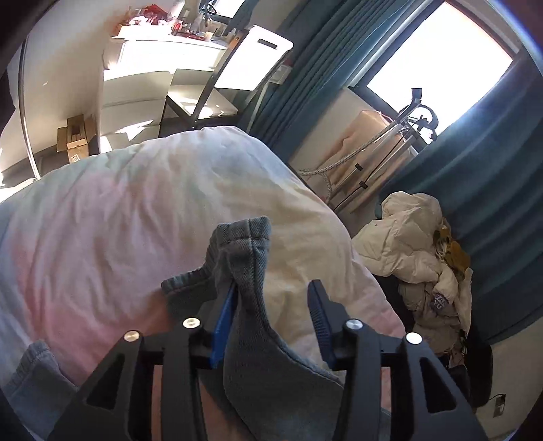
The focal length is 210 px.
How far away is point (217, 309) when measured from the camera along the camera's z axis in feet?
0.28

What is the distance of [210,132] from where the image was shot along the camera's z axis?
1.329 ft

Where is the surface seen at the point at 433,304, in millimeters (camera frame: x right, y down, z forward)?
(721, 322, 670)

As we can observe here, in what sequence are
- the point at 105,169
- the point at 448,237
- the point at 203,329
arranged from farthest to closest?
the point at 448,237, the point at 105,169, the point at 203,329

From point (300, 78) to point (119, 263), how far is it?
148.8cm

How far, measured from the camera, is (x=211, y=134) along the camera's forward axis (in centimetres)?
39.8

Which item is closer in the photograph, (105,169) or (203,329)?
(203,329)

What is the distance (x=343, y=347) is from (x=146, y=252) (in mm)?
237

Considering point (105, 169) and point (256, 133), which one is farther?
point (256, 133)

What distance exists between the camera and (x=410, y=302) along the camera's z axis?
28.69 inches

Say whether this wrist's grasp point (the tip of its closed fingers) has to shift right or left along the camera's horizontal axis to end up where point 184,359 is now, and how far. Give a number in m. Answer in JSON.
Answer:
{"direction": "left", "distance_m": 0.029}

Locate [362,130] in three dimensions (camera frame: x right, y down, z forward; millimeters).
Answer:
(531, -590, 1015)

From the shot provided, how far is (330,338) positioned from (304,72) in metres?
1.54

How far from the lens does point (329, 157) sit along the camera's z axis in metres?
1.24

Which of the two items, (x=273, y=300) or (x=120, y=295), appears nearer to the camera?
(x=120, y=295)

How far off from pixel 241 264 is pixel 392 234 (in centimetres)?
84.2

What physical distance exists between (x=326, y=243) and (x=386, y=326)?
22.8cm

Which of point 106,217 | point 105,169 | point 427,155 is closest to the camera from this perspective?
point 106,217

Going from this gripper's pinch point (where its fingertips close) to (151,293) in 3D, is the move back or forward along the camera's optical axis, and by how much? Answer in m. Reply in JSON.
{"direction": "forward", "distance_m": 0.077}

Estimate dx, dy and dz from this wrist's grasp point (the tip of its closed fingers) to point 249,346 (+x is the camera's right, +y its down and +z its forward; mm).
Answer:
(-13, 38, -12)

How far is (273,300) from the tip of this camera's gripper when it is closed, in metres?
0.15

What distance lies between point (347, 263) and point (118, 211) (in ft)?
1.27

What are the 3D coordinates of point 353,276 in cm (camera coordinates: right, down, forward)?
(16.0, 8.7, 37.3)

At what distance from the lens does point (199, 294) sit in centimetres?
20.2

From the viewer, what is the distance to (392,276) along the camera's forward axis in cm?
79.5

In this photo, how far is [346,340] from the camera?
7.1 cm

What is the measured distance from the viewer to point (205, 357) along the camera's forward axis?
63 mm
